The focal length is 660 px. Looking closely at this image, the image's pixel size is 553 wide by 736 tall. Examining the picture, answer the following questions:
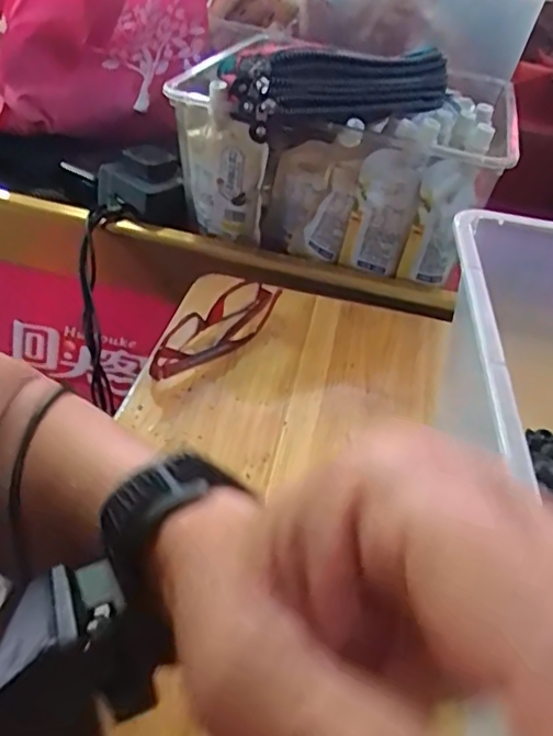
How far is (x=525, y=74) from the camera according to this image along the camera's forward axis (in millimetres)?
789

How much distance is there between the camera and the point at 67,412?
0.289 meters

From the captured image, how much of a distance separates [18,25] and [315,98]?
0.422 m

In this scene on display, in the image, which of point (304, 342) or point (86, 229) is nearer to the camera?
point (304, 342)

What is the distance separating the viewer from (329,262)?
1.895 ft

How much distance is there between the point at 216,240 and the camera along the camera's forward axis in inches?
23.43

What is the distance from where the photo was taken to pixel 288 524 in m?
0.122

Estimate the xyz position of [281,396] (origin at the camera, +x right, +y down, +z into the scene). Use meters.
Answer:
(0.003, 0.019, 0.445)

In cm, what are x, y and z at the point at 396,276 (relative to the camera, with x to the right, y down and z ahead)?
(10.7, -8.1, 57.9)

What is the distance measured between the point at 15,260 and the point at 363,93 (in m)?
0.369

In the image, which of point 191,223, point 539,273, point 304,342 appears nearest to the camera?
point 539,273

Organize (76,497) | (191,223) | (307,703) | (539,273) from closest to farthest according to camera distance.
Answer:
(307,703), (76,497), (539,273), (191,223)

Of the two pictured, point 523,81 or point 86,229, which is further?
point 523,81

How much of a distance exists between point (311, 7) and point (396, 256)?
1.153ft

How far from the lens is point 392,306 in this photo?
538mm

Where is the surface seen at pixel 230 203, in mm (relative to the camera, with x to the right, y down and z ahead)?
(-40, -146, 579)

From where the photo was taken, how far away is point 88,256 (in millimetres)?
569

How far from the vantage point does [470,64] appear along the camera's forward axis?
0.699 meters

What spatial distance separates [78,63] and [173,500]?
667 millimetres

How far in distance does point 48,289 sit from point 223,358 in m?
0.287

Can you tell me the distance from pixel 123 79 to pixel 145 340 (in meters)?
0.296

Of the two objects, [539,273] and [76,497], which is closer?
[76,497]

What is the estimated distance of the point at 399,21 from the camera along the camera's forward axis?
715 mm
